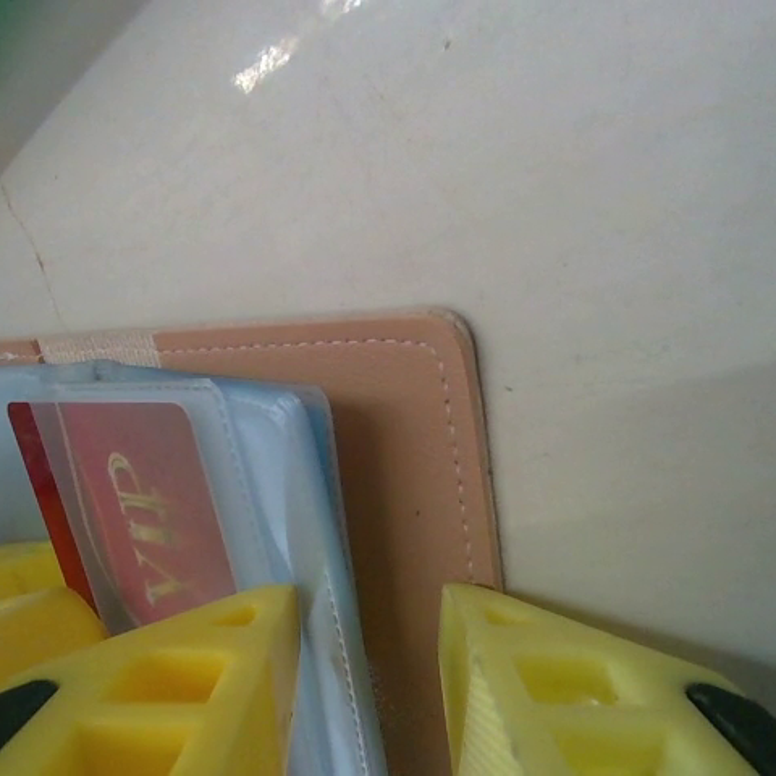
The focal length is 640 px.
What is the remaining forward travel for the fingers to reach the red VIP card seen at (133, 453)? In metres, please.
Approx. 0.019 m.
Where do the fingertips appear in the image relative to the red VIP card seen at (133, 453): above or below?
In the image, the fingertips are below the red VIP card seen at (133, 453).
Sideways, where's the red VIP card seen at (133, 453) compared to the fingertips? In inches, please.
It's 1.5 in to the left.
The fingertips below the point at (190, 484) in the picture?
Yes.
